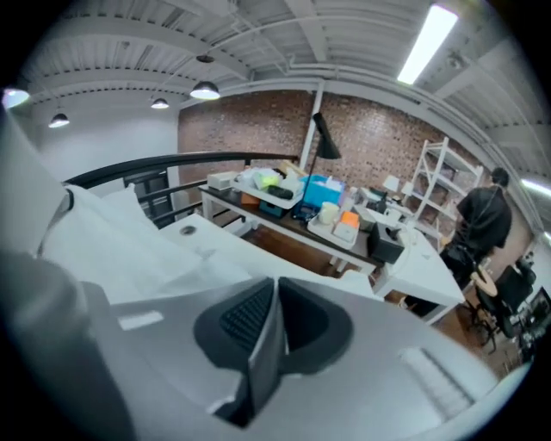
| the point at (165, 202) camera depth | 490.4 cm |
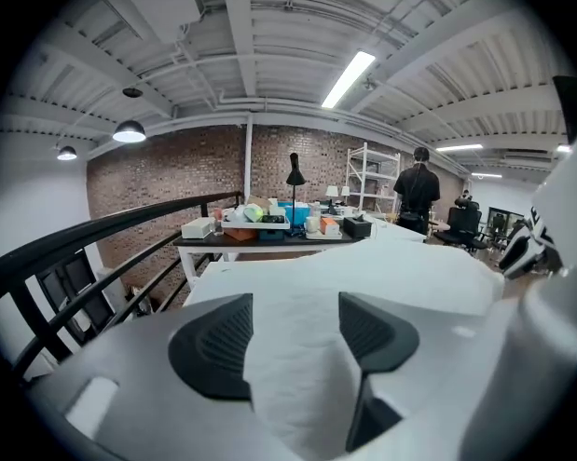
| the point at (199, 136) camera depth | 234.6 cm |
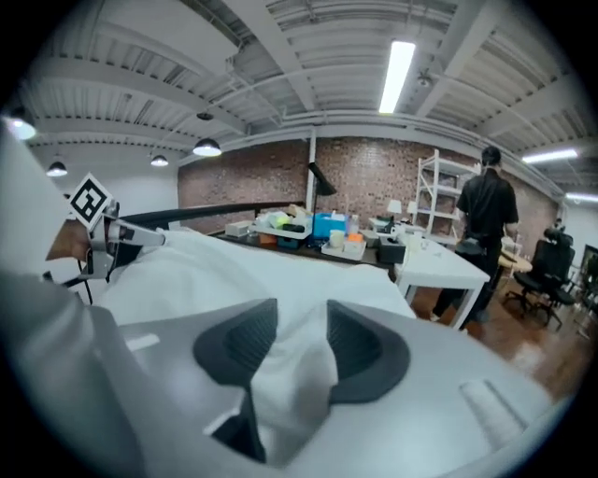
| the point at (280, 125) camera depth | 247.5 cm |
